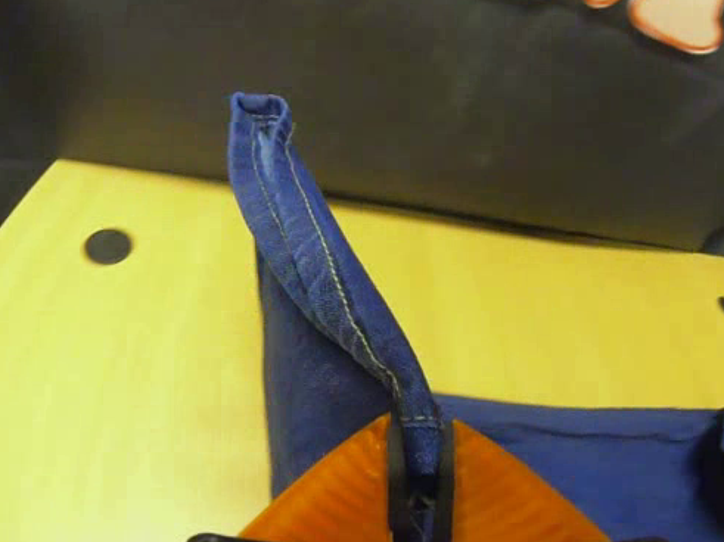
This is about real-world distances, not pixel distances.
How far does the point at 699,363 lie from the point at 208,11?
716mm

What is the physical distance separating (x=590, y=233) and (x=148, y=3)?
25.12 inches

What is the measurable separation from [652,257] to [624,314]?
19.4 centimetres

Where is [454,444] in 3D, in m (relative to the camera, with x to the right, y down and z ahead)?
(0.024, 0.055, 0.121)

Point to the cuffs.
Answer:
(263, 114)

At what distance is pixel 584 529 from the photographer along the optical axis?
0.077 m

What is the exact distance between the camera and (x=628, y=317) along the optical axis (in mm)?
522

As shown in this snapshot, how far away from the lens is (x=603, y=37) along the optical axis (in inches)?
14.61

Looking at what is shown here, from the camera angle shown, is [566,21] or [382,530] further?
[566,21]

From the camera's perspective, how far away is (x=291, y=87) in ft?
1.392

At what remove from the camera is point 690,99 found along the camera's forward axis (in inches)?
16.93

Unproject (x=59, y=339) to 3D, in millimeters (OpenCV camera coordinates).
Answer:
(-274, 74, 358)

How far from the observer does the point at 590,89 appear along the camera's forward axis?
42.3 cm

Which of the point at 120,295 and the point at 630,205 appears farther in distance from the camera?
the point at 630,205

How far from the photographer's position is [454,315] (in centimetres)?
47.5

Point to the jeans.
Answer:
[583, 458]

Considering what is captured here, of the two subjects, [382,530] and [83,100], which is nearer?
[382,530]

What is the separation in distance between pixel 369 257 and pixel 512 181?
199 mm

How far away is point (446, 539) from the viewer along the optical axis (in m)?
0.081
